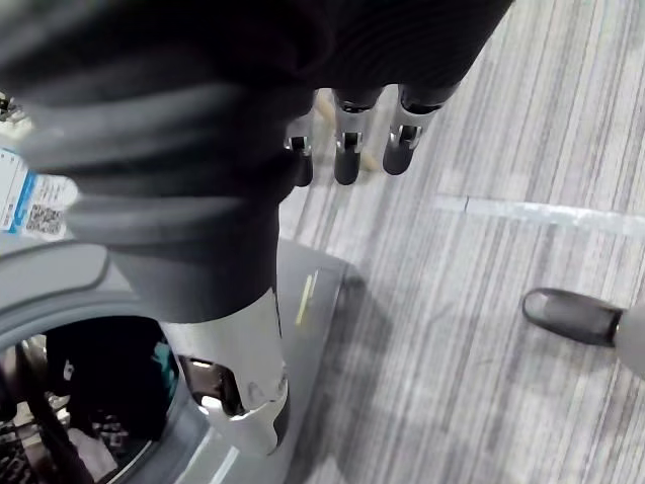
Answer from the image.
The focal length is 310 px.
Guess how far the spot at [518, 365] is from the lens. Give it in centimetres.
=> 49.5 cm
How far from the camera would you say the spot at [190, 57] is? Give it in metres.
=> 0.041 m
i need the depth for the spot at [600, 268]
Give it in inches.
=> 18.7 in
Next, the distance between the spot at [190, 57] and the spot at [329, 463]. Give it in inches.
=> 29.1 in
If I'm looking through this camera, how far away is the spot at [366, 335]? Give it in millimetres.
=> 631 mm
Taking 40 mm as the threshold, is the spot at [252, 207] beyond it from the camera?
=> Yep
